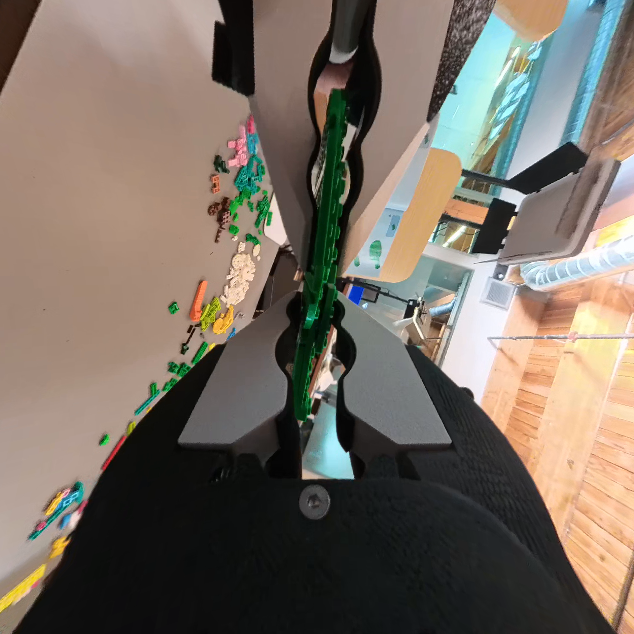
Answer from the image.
In the comparison between the spot at (118, 379) and the spot at (577, 567), the closer to the camera is the spot at (118, 379).
The distance separating the spot at (577, 567) and the spot at (543, 461) is roughly 808 mm.
From where the picture was taken, the spot at (261, 2) is about 81 mm away.
Relative to the camera, the spot at (542, 443) sits at a depth of 2562 mm.
By my estimate, the spot at (391, 54) is 87 mm from the camera.
distance from the spot at (118, 379) to the spot at (94, 564) is roughly 386 mm
Checking the spot at (543, 461) against the spot at (94, 564), the farther from the camera turns out to be the spot at (543, 461).
